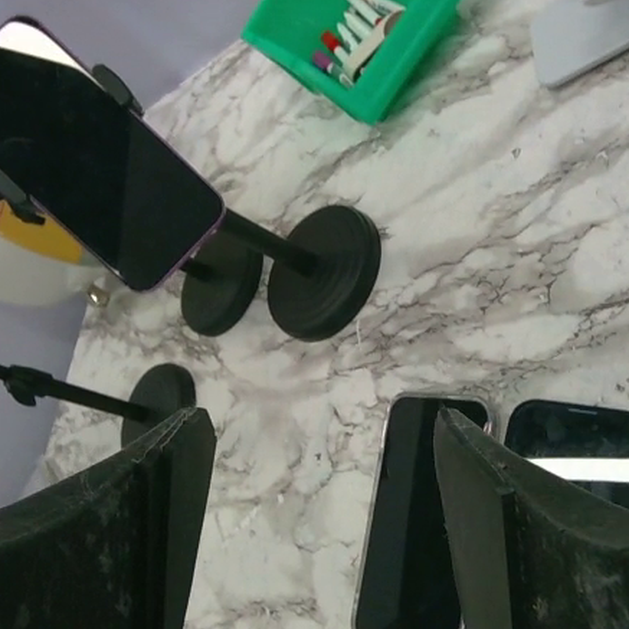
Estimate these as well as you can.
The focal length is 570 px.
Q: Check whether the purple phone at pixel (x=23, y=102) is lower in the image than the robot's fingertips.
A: No.
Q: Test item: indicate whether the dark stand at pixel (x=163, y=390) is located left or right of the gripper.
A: Left!
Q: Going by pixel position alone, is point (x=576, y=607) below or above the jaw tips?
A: In the frame, point (x=576, y=607) is below the jaw tips.
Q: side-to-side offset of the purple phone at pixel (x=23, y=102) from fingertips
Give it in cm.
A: Best guess: 15.8 cm to the left.
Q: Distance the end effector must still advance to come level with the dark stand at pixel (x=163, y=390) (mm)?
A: It's 239 mm.
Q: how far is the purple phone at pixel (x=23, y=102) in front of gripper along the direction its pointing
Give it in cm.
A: The purple phone at pixel (x=23, y=102): 20.2 cm.
